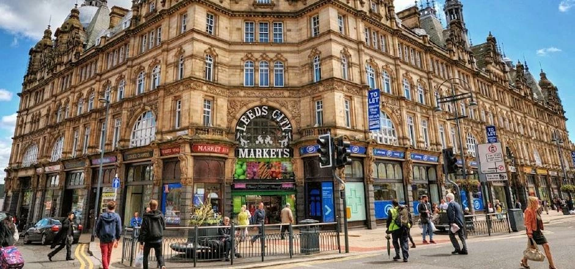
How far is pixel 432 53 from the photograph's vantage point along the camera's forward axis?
32656 mm

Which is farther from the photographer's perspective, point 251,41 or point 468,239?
point 251,41

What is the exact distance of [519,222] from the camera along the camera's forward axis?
56.1ft

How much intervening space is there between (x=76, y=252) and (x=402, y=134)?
2321cm

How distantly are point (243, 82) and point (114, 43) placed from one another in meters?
15.1

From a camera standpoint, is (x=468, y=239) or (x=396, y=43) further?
(x=396, y=43)

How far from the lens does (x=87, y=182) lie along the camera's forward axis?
27.9 m

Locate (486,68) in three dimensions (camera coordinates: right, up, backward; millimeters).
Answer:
(26839, 8823, -43031)

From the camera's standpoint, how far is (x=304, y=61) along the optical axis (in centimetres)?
2383

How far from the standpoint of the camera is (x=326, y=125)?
69.5 feet

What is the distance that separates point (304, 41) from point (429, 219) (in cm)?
1543

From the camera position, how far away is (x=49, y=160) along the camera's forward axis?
1367 inches

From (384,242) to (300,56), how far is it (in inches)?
584

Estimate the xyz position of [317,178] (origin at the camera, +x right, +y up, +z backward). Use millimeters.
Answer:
(1957, -2906, -21062)

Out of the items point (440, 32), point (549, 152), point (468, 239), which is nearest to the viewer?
point (468, 239)

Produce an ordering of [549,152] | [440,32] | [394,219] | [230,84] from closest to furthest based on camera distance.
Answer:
1. [394,219]
2. [230,84]
3. [440,32]
4. [549,152]

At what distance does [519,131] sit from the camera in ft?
148

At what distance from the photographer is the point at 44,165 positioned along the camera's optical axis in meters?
34.1

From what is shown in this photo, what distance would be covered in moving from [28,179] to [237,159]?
106 feet

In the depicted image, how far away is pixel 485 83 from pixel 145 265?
44680 millimetres

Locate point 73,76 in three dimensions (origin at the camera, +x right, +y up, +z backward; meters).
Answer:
(-22.96, 6.17, -34.28)

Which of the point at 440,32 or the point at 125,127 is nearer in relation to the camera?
the point at 125,127

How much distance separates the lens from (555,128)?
189 ft
